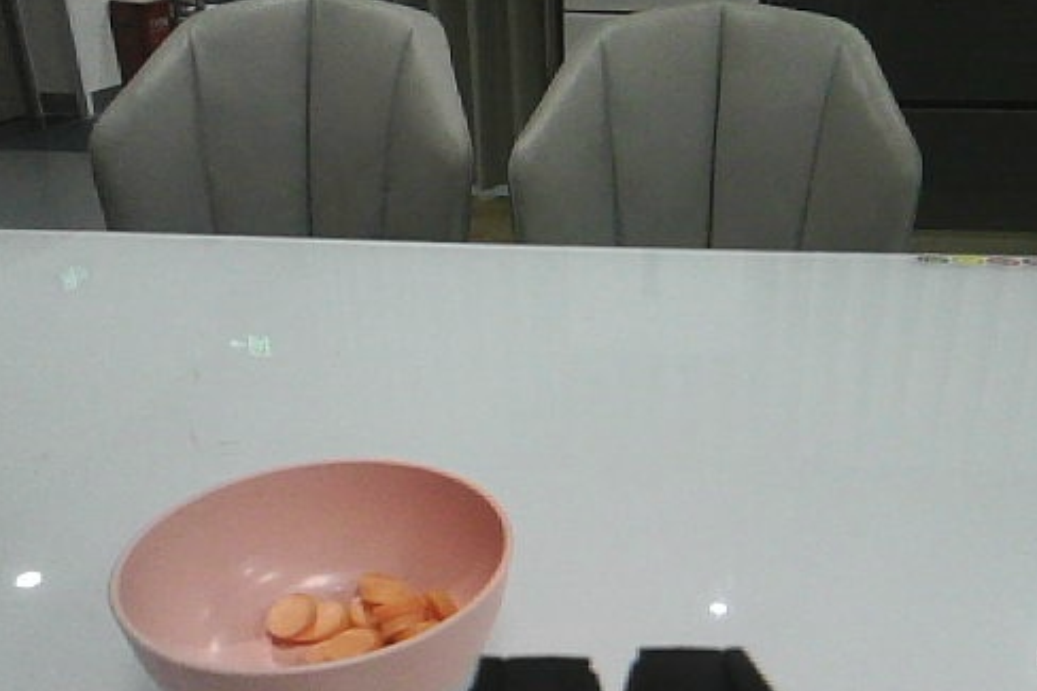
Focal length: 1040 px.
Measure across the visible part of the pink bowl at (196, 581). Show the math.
Actual span ≈ 12.8 cm
Edge pixels: (129, 641), (506, 565)
Span in the image = √((506 − 129)² + (641 − 565)²) = 385 px
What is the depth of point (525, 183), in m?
1.23
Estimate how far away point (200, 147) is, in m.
1.35
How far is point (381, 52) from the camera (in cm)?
132.7
